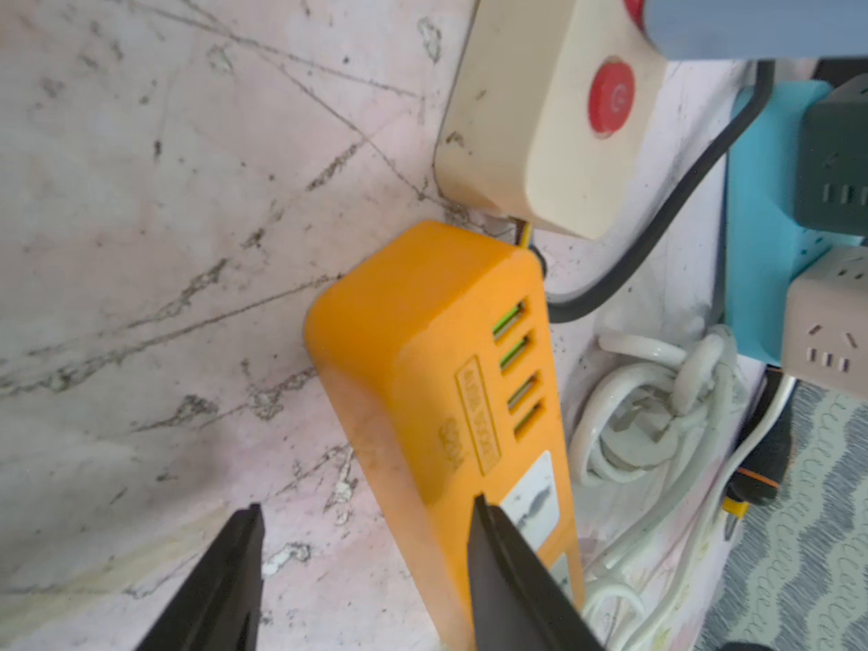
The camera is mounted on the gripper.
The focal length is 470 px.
Operator: how far left-right is the cream power strip @ [560, 78] relative to the hand
Robot: Right: 41 millimetres.
Operator: Gripper vs the cream power strip @ [560, 78] in the camera picture: move up or move down to point straight at it?
Robot: Up.
Operator: What's the forward offset of the cream power strip @ [560, 78] from the fingertips along the tool axis?
Robot: 44 millimetres.
